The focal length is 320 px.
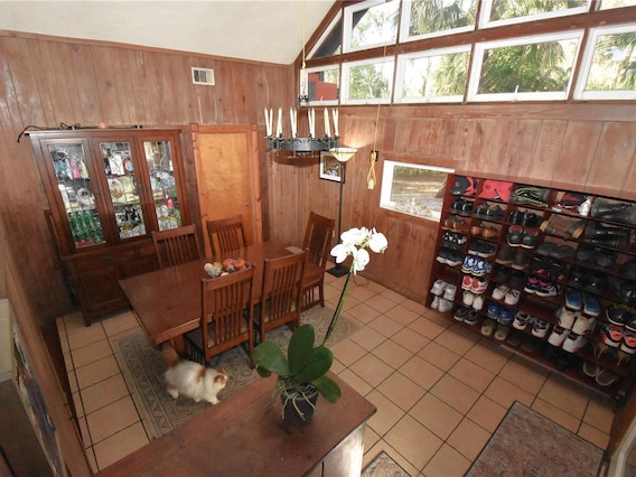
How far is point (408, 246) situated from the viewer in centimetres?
373

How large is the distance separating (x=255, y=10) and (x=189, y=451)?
3.83m

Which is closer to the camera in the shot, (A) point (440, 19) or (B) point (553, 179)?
(B) point (553, 179)

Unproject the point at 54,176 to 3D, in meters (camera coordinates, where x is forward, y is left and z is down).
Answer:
(2.80, 2.34, -0.55)

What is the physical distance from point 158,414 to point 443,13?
4252 millimetres

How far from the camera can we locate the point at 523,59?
8.81ft

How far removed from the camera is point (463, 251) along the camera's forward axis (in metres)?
3.11

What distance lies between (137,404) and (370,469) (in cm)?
177

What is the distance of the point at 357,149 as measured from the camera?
3.99m

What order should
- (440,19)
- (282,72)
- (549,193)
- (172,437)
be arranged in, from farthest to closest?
(282,72), (440,19), (549,193), (172,437)

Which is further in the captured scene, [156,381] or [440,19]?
[440,19]

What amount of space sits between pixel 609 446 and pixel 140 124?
15.9ft

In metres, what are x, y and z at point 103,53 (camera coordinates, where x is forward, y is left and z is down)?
(3.09, 2.09, -1.81)

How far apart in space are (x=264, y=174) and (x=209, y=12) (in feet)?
6.51

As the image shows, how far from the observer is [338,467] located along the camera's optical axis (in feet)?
4.34

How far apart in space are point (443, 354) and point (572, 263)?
1306 millimetres

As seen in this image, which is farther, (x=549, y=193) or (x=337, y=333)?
(x=337, y=333)

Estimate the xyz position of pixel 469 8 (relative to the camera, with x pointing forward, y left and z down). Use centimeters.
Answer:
(289, -137, -208)

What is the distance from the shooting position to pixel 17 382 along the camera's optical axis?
618 mm

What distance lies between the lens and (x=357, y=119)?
12.9ft

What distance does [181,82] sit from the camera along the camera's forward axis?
3.60 m

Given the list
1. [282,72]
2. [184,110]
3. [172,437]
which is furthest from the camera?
[282,72]

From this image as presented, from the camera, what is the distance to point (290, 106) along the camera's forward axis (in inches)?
180
